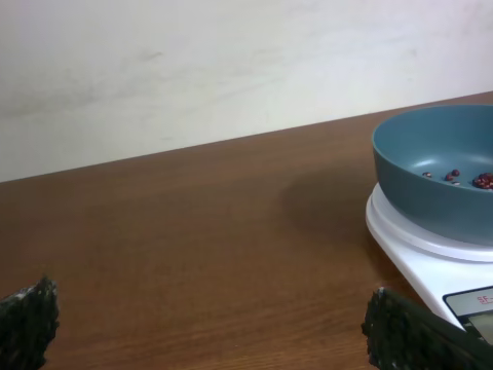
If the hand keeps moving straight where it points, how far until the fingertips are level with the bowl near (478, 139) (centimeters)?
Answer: 25.9
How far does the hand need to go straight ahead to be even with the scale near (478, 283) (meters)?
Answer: 0.125
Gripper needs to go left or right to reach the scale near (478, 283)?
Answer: right
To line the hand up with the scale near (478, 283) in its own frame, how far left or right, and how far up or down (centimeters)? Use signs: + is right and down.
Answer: [20.2, 10.7]
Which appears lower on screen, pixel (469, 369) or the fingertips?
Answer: pixel (469, 369)
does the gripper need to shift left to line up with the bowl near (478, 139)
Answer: no
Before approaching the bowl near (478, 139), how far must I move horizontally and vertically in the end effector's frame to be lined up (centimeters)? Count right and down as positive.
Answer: [27.1, 3.5]
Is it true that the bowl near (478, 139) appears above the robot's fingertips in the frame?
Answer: yes
